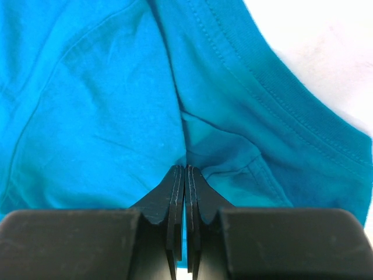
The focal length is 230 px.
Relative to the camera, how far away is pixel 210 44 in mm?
125

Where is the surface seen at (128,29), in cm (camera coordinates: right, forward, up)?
(-3.4, 13.5, 6.5)

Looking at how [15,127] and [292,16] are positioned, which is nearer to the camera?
[292,16]

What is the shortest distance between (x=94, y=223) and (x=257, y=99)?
0.383ft

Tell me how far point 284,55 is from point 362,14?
33 millimetres

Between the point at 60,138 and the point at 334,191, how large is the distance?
193mm

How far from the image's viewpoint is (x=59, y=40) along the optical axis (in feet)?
0.478

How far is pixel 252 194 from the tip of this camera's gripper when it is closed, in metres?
0.052

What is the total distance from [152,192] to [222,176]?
0.069m

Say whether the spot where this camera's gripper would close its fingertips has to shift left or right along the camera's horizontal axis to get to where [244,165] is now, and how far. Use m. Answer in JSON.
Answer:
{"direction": "right", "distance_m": 0.041}

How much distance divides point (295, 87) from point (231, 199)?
0.084 meters

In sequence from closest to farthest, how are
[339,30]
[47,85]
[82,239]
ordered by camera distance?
[82,239] < [339,30] < [47,85]

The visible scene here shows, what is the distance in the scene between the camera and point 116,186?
0.182m

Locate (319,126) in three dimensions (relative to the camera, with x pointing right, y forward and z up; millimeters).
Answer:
(75, 128, 7)

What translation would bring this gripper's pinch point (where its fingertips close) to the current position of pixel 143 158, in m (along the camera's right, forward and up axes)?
(-0.027, 0.014, 0.005)

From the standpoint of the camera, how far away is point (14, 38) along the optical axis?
15.3 cm

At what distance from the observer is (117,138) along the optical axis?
0.527 feet

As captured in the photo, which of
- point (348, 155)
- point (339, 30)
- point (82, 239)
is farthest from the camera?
point (348, 155)

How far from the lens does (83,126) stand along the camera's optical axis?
0.536ft

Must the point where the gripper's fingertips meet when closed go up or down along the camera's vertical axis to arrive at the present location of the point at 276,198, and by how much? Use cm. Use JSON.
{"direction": "down", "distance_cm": 2.0}

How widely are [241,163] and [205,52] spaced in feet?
0.232

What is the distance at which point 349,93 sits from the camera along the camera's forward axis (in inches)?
4.47

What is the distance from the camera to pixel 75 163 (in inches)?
7.12

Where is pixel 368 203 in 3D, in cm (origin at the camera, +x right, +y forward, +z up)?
(11.1, 13.7, -3.9)

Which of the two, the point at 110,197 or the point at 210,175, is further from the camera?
the point at 110,197

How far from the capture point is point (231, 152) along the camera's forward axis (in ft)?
0.477

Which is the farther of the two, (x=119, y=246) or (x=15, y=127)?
(x=15, y=127)
